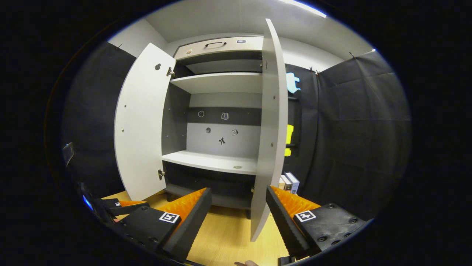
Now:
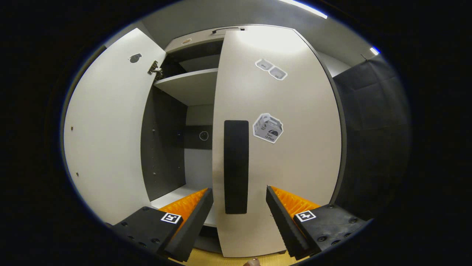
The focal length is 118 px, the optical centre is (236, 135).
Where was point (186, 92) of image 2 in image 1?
[190, 86]
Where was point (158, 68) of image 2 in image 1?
[172, 72]
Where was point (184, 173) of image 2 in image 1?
[186, 141]
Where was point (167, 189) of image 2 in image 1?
[173, 150]
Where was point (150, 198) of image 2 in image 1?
[163, 155]
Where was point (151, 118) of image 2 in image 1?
[168, 102]
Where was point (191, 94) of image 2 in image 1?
[193, 87]
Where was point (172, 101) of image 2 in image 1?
[181, 91]
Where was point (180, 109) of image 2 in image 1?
[185, 95]
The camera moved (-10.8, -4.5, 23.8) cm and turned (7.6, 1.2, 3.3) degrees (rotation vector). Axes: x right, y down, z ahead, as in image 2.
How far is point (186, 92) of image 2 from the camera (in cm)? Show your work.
Match in image 1: (190, 86)
Lens distortion: too large to triangulate
Depth by eye ≈ 38.2 cm
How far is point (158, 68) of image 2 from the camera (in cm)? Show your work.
Match in image 1: (172, 72)
Lens distortion: too large to triangulate
Depth by eye ≈ 26.2 cm
